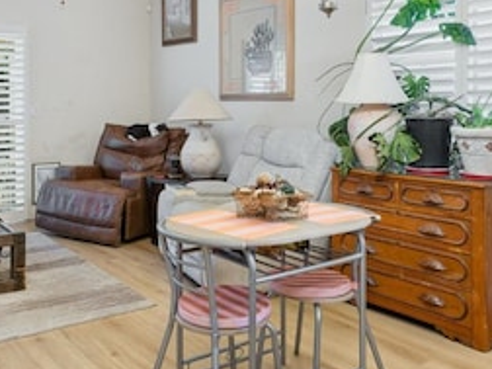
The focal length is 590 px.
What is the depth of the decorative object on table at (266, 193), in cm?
235.4
